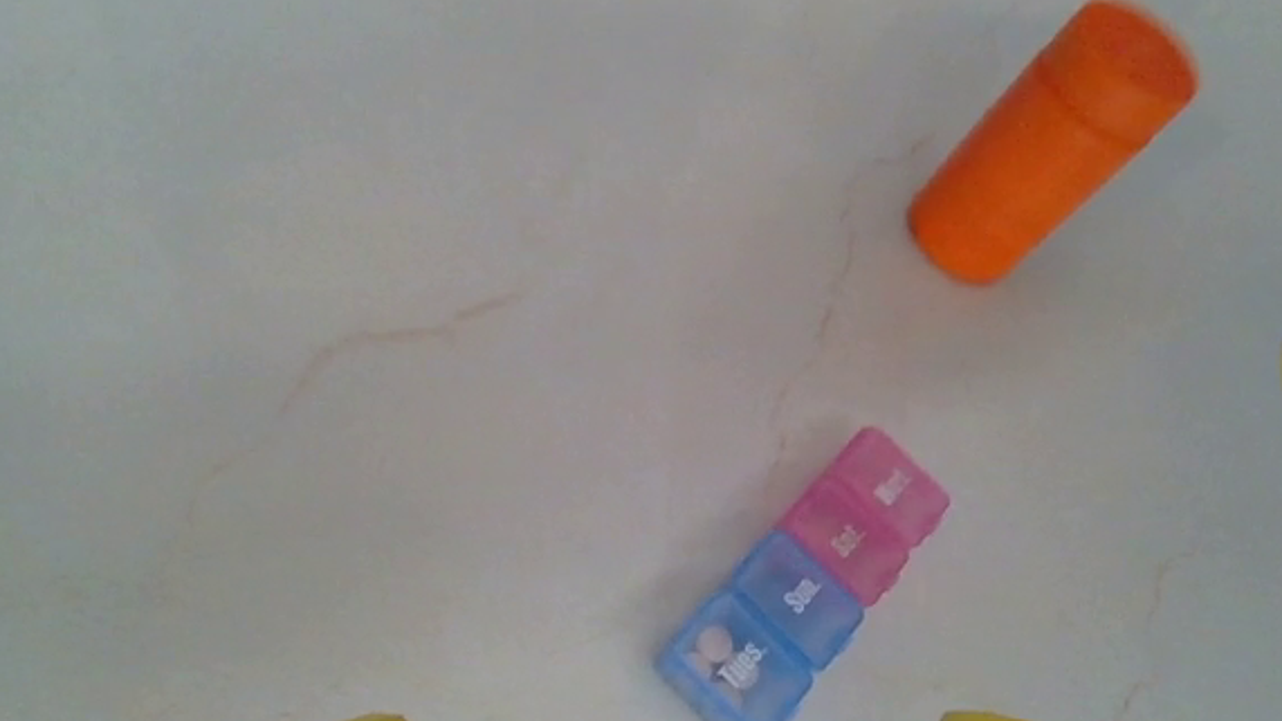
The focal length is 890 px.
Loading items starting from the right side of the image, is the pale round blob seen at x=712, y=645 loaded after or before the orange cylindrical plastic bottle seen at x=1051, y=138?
after
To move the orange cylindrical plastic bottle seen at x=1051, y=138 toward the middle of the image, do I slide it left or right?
left
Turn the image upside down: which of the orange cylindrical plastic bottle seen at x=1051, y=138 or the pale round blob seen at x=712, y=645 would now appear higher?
the pale round blob
